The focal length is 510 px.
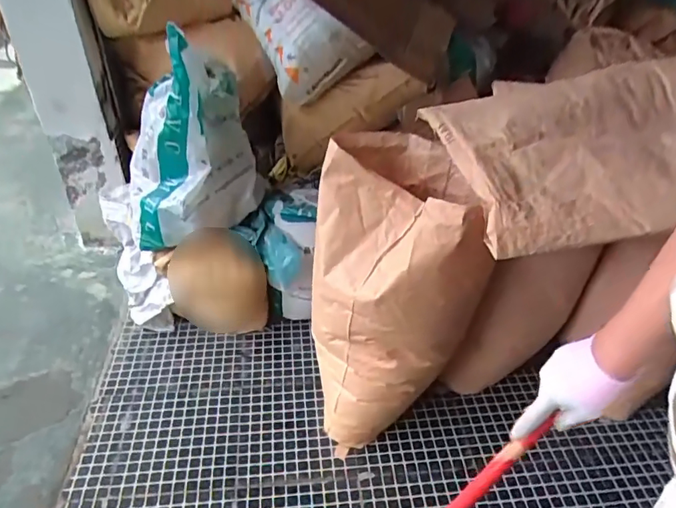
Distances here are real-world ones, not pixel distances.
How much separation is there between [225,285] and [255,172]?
361 mm

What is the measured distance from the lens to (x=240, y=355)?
154.7 cm

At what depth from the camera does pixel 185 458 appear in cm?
128.6

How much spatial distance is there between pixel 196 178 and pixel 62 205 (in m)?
0.960

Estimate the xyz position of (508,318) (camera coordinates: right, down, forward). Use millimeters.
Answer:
(449, 170, 1349)

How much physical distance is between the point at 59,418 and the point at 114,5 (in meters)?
1.202

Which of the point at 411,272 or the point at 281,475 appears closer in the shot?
the point at 411,272

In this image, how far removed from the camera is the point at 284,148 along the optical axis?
1.724 meters

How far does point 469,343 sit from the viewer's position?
1380mm

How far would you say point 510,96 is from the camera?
4.113 ft

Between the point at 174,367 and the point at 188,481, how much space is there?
1.213 ft

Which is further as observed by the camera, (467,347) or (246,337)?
(246,337)

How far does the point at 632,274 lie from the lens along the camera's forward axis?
4.247ft

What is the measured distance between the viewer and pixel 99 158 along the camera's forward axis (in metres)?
1.699

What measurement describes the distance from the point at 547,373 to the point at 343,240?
0.642m

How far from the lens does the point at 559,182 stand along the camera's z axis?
3.435 feet

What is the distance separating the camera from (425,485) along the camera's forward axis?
123.8 centimetres

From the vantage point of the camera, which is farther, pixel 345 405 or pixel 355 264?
pixel 345 405

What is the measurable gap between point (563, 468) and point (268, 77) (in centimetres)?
135.5

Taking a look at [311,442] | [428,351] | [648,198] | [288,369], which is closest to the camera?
[648,198]

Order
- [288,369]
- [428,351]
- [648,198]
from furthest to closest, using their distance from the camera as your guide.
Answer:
[288,369] > [428,351] > [648,198]

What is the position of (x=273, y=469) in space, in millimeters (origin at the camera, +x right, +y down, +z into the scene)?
(-160, 536, 1275)

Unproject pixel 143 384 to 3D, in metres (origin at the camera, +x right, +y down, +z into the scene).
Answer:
(-0.554, 0.372, 1.458)
